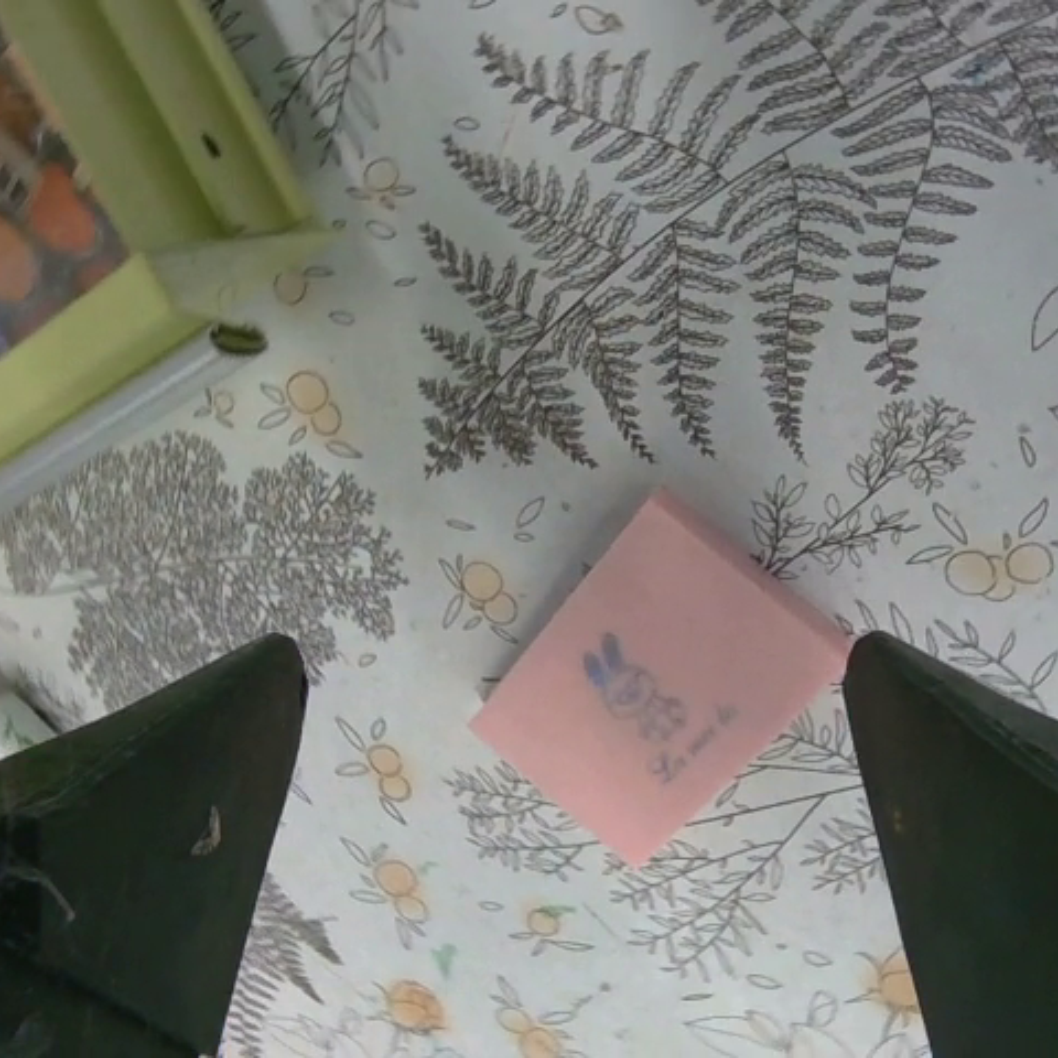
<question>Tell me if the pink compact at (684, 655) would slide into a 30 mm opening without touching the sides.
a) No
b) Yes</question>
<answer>a</answer>
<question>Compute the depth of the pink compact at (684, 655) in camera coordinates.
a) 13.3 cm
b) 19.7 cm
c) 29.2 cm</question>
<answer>b</answer>
